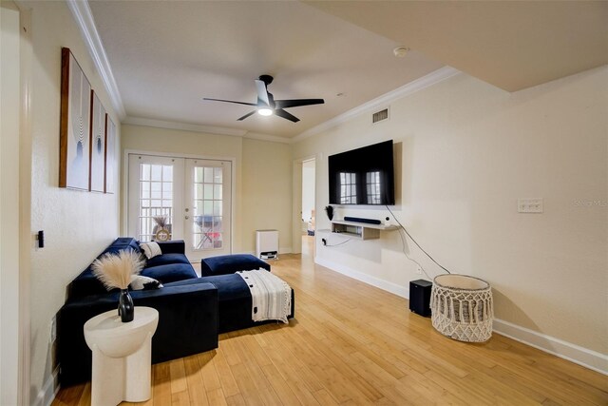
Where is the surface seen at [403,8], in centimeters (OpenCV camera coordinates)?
(53, -103, 143)

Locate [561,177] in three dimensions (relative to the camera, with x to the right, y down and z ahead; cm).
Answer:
(206, -21, 216)

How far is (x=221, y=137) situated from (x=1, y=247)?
454 cm

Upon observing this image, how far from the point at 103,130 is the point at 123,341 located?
95.8 inches

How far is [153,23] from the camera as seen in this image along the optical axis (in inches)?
86.9

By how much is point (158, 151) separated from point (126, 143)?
0.50 m

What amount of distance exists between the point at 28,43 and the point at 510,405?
10.9 feet

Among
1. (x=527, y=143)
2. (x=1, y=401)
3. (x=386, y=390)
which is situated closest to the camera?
(x=1, y=401)

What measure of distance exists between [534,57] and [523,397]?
7.41 feet

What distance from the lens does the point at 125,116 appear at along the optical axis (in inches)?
184

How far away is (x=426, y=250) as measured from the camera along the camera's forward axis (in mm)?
3178

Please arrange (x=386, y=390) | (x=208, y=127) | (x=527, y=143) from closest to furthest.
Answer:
(x=386, y=390)
(x=527, y=143)
(x=208, y=127)

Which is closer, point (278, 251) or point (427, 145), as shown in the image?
point (427, 145)

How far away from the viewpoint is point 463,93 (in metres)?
2.81

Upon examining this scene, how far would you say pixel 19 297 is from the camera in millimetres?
1291

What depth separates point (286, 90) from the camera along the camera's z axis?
11.6 feet

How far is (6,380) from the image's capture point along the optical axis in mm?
1272

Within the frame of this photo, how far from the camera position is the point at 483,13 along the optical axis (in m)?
1.46

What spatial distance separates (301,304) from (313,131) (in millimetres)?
3414

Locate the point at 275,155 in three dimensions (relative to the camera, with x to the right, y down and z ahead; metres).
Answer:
(-0.66, -1.09, 6.16)

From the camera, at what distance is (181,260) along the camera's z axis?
11.9 ft

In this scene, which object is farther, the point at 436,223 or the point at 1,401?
the point at 436,223
